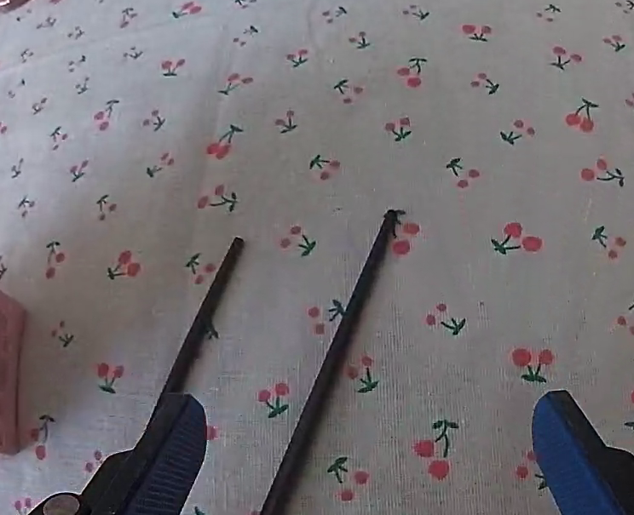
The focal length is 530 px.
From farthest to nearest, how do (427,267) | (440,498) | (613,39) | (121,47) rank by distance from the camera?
(121,47)
(613,39)
(427,267)
(440,498)

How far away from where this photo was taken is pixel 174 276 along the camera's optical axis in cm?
19.6

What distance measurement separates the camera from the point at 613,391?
145 millimetres

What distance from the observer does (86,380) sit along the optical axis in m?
0.185

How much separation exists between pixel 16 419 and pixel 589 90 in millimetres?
276

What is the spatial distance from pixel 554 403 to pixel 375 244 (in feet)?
0.311

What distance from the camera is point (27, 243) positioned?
0.220 meters

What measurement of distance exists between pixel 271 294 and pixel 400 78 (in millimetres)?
107

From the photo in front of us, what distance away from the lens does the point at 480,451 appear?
0.485 ft

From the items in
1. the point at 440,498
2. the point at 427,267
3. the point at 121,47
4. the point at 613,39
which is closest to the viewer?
the point at 440,498

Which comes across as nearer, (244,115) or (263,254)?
(263,254)

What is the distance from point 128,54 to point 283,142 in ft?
0.391

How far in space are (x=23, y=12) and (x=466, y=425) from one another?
0.382 meters

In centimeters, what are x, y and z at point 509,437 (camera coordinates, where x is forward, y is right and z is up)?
(14.7, 5.8, -5.6)

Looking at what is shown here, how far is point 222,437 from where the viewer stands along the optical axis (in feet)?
0.545

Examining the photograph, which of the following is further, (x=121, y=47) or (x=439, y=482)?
(x=121, y=47)

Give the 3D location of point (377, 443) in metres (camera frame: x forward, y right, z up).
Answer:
(0.156, 0.018, -0.058)

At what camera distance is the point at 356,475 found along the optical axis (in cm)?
15.3

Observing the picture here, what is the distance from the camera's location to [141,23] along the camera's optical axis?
26.8 centimetres

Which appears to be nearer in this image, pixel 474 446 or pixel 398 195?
pixel 474 446

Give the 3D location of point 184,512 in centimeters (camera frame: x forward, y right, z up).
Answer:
(15.8, -4.6, -8.5)

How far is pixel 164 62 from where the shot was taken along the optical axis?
249mm

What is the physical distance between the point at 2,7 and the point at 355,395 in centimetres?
37.6
